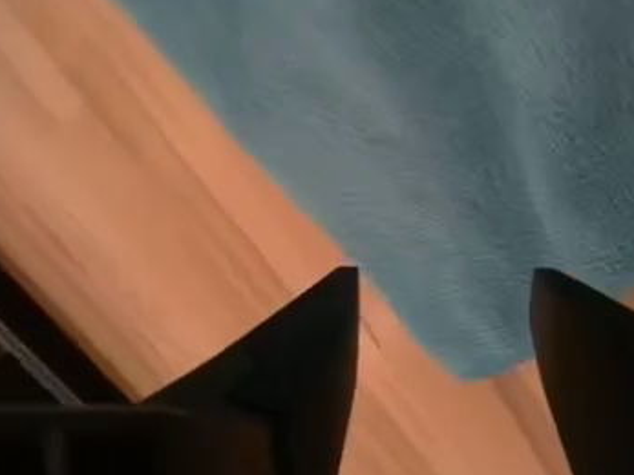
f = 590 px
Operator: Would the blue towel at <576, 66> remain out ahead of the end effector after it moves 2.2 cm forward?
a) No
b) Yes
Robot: b
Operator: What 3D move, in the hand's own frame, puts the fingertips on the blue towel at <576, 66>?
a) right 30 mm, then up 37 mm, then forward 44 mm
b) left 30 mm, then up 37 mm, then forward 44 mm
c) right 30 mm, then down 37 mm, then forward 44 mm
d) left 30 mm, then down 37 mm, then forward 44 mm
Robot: a
